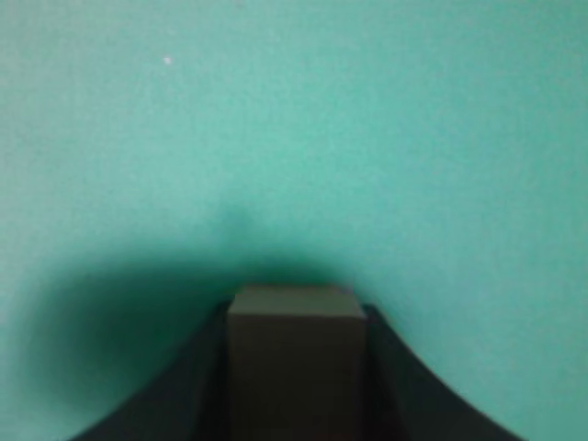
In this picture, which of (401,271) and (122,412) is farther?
(401,271)

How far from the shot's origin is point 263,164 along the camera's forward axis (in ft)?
0.411

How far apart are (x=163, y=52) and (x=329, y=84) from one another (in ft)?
0.154

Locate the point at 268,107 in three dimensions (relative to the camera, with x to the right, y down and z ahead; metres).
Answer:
(-0.008, -0.027, 0.125)

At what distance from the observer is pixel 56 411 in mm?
128

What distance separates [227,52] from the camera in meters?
0.126

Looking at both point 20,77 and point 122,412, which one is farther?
point 20,77

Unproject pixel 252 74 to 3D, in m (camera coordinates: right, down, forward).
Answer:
(-0.012, -0.036, 0.126)

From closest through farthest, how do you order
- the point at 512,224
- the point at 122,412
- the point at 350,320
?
the point at 122,412 → the point at 350,320 → the point at 512,224

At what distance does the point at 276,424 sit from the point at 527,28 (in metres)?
0.120

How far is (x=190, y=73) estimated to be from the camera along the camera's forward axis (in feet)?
0.413

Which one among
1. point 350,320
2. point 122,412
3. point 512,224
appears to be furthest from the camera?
point 512,224

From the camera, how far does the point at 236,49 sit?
126 mm

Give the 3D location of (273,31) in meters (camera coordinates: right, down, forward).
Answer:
(-0.006, -0.048, 0.125)

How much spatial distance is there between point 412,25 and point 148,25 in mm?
73

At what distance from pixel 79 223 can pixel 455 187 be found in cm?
10.5

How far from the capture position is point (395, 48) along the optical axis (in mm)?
125

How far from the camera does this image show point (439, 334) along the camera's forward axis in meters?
0.124

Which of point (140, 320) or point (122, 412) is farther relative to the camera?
point (140, 320)

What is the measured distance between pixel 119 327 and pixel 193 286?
0.024 meters

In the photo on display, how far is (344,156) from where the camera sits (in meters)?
0.125

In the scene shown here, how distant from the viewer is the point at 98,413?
12.7cm

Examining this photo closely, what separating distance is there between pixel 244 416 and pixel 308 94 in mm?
82
